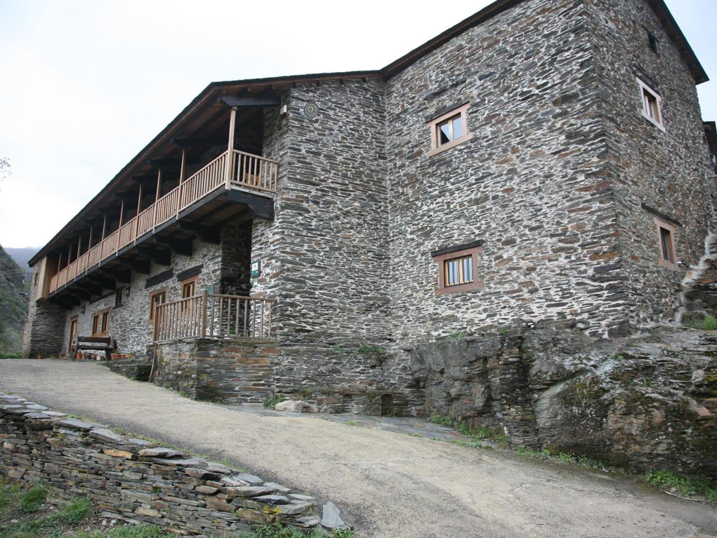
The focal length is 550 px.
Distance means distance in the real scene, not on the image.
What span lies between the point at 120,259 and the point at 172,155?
4639mm

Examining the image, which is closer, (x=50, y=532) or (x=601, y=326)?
(x=50, y=532)

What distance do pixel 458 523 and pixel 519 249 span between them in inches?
272

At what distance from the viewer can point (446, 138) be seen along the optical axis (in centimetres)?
1397

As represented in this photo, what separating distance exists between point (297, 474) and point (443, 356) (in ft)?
20.3

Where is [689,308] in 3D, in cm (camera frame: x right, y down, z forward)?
(710, 84, 1171)

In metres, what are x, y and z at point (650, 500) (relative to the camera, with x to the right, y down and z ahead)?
(3.94, 3.12, 7.36)

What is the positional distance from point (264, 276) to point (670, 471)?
9.31 meters

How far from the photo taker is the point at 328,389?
12876 millimetres

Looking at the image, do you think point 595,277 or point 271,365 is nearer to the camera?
point 595,277

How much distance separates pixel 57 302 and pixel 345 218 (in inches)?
833

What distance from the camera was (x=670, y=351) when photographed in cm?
899

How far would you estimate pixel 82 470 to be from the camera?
23.5 feet

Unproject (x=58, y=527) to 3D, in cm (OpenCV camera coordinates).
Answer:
(-352, 303, 642)

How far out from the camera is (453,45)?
46.3 ft

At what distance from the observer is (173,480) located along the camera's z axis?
636cm

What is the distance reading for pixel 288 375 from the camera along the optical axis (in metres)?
12.5

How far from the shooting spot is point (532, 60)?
40.3ft

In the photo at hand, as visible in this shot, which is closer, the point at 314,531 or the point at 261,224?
the point at 314,531

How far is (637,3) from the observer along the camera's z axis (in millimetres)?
13918

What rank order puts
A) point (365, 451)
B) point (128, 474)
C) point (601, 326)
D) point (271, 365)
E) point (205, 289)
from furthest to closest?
point (205, 289) → point (271, 365) → point (601, 326) → point (365, 451) → point (128, 474)

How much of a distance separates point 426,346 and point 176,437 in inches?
265

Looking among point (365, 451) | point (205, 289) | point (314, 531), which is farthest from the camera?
point (205, 289)
